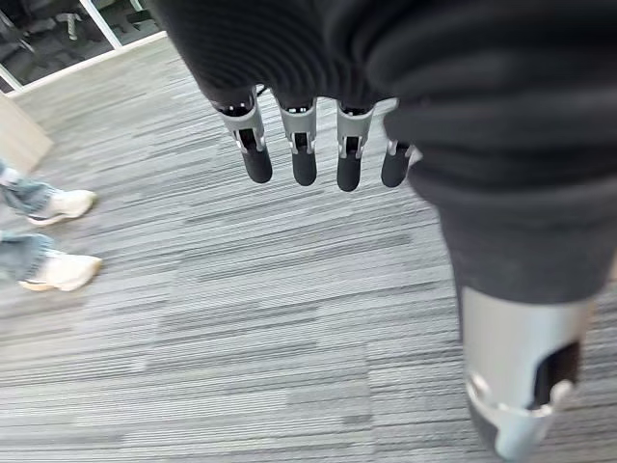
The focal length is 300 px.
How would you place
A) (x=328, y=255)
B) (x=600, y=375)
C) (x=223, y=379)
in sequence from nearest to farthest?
(x=600, y=375) → (x=223, y=379) → (x=328, y=255)

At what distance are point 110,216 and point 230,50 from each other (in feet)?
3.48

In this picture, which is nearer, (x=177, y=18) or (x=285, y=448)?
(x=177, y=18)

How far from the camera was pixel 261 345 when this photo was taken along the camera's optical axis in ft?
1.76

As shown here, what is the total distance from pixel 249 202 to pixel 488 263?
0.79m

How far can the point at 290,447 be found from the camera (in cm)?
43.4

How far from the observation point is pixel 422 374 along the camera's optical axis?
0.45 metres

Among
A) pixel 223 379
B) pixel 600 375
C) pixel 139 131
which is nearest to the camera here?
pixel 600 375

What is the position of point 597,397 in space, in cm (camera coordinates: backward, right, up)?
(-38.5, 36.1, -19.0)

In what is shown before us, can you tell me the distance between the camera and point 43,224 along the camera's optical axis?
1004mm

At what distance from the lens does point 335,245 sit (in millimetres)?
643

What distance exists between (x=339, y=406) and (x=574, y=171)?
0.47 metres

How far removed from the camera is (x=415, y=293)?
1.731ft

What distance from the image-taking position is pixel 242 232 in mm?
742

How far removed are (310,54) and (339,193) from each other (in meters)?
0.69

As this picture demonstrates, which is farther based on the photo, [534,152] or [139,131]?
[139,131]

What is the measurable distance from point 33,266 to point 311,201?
2.398ft

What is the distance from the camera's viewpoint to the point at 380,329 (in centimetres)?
50.4

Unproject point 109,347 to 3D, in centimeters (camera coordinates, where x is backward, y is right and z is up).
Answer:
(-62.1, -42.1, -20.1)

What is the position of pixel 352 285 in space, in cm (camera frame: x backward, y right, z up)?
(-56.9, 7.0, -6.7)

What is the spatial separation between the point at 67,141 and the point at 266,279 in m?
1.42

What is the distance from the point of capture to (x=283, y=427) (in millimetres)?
451

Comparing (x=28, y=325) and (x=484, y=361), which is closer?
(x=484, y=361)
